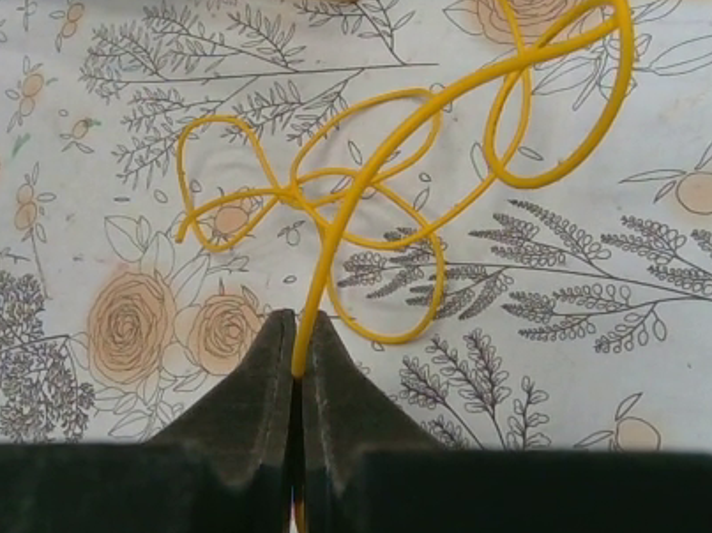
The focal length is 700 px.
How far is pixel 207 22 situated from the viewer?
0.253m

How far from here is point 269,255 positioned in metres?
0.219

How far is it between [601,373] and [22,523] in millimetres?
159

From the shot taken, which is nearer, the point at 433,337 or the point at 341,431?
the point at 341,431

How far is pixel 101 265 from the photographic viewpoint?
0.816 ft

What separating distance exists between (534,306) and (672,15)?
8.3cm

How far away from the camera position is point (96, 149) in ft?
0.863

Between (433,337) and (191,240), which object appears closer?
(433,337)

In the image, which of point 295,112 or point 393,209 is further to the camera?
point 295,112

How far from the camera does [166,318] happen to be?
0.758 ft

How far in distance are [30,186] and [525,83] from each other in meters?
0.199

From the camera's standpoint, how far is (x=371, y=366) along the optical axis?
0.644ft

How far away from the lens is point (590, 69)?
0.615 feet

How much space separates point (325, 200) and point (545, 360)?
79 millimetres

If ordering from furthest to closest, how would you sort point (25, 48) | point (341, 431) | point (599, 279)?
1. point (25, 48)
2. point (599, 279)
3. point (341, 431)

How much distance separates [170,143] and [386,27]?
0.088 m

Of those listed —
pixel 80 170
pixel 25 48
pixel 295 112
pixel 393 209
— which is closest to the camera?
pixel 393 209

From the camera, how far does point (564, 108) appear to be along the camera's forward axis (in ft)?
0.619

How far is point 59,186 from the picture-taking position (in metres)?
0.268

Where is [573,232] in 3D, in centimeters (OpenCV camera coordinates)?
(5.5, -0.9, 18.1)

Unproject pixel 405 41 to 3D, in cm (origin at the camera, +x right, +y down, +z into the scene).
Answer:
(1.5, -7.0, 21.4)

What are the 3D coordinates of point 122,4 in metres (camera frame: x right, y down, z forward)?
(-0.096, -0.108, 0.275)

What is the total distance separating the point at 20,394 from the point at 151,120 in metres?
0.114
